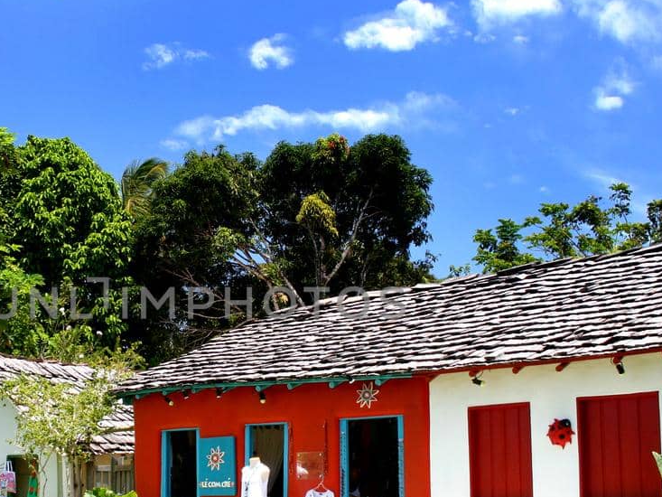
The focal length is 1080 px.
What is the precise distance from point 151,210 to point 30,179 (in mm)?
3958

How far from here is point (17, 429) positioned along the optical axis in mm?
17014

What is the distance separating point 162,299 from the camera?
107 ft

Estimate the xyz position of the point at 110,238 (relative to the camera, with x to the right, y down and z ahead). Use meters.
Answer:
(-6.77, -0.33, 32.71)

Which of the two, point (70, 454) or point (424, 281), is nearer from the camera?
point (70, 454)

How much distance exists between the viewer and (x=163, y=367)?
17409 millimetres

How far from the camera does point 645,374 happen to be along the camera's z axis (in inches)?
471

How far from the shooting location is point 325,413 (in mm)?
14309

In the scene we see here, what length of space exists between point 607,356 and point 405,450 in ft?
9.86

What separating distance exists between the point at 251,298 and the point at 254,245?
1.67 m

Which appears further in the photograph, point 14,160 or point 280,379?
point 14,160

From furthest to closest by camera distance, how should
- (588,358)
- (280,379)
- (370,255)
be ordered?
(370,255), (280,379), (588,358)

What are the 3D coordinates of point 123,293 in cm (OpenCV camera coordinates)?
(-632, 136, 3237)

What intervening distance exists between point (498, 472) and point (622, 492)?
1440mm

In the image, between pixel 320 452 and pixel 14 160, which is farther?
pixel 14 160

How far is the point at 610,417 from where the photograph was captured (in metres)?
12.3

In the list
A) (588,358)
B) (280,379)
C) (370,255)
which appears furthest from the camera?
(370,255)

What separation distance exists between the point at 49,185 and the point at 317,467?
2089cm

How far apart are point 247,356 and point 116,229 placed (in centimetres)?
1757

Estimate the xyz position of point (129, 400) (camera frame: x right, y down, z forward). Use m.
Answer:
(-3.12, 2.36, 16.43)

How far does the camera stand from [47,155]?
109 ft

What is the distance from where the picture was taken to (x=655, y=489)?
38.9 feet

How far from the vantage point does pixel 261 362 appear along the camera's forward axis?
15407 mm
